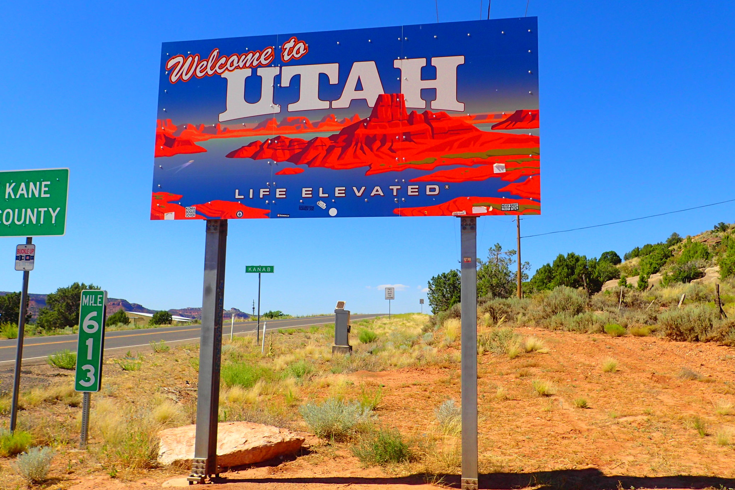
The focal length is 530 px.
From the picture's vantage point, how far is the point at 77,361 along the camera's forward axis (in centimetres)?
697

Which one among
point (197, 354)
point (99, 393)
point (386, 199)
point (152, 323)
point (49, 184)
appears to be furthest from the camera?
point (152, 323)

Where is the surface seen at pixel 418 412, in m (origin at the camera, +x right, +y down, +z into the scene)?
(1.05, 3.48, 11.07)

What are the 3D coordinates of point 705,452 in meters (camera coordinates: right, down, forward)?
(5.15, 3.16, 8.36)

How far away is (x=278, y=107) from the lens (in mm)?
6573

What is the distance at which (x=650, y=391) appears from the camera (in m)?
12.6

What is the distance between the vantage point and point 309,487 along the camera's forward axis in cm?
602

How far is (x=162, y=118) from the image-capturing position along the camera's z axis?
22.3 ft

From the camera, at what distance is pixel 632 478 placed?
700 cm

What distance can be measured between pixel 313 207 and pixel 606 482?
5008 millimetres

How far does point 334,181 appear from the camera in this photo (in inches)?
247

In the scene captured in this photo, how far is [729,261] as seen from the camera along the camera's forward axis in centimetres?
3261

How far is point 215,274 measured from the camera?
21.2 ft

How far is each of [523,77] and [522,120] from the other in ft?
1.70

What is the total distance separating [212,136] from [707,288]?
2386 centimetres

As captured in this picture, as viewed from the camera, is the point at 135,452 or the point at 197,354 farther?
the point at 197,354

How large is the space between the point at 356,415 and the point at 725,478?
5237mm

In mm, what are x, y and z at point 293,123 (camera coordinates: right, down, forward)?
(-913, -1493, 6488)

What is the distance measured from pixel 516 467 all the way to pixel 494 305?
1843 cm

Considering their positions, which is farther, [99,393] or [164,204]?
[99,393]

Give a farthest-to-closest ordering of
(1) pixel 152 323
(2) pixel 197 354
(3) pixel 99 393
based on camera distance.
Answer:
(1) pixel 152 323 → (2) pixel 197 354 → (3) pixel 99 393

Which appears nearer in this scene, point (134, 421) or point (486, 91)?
point (486, 91)

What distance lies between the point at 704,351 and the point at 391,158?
15074 millimetres
